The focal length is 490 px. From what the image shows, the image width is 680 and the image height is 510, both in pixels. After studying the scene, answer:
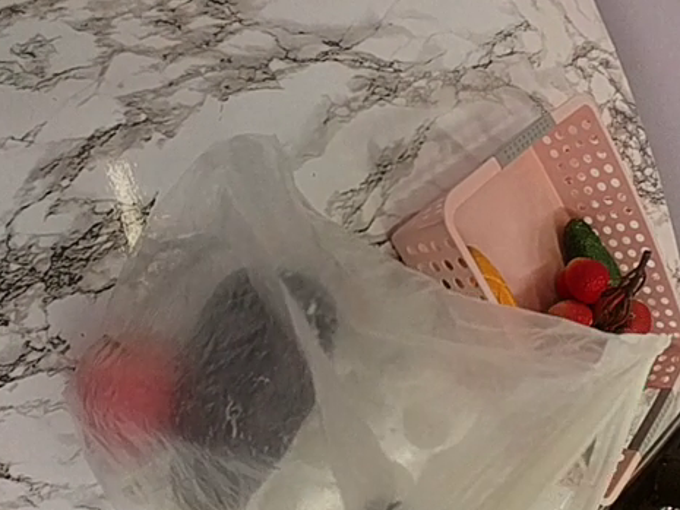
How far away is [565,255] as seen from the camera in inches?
17.45

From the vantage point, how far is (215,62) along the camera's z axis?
32.5 centimetres

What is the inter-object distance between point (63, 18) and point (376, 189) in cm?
26.4

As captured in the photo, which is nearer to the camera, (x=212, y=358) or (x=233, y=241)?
(x=212, y=358)

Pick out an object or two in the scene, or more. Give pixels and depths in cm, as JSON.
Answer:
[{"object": "green cucumber", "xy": [591, 247], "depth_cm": 41.8}]

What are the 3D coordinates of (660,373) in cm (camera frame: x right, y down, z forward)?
(32.1, 11.9, 41.4)

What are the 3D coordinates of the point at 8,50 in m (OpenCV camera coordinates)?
(-0.225, -0.137, 0.263)

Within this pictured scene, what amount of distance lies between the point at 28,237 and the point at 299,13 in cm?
25.5

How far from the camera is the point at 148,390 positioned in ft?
0.899

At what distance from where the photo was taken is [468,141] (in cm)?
41.2

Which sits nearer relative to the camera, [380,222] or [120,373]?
[120,373]

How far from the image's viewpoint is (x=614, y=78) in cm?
54.1

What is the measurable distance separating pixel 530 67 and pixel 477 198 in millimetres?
179

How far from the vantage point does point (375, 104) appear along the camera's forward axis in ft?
1.233

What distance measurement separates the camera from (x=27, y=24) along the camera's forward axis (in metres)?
0.269

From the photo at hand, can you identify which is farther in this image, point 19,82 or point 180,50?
point 180,50

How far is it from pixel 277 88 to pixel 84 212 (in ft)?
0.523

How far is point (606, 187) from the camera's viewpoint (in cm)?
40.2
